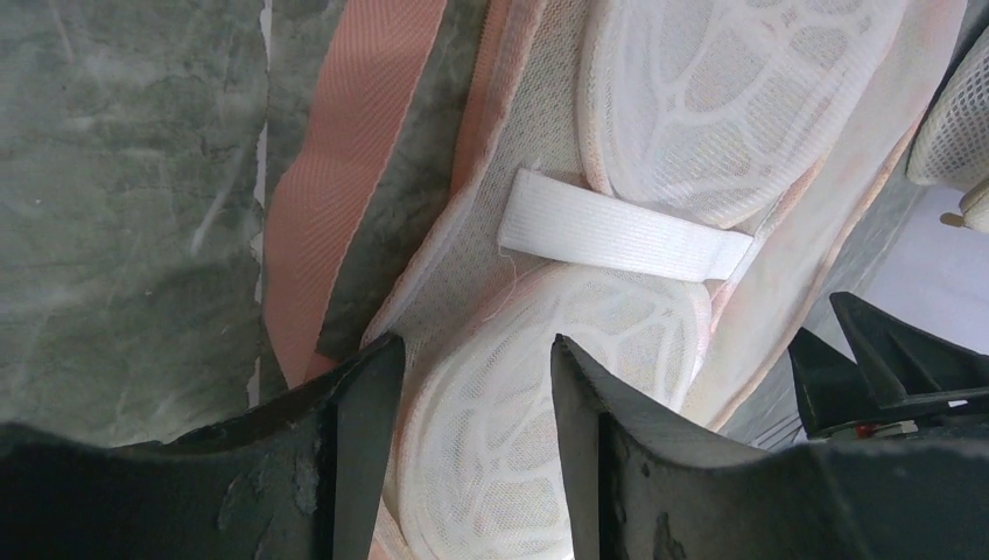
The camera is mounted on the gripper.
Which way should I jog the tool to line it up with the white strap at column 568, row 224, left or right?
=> right
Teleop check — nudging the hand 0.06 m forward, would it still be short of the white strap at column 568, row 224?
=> No
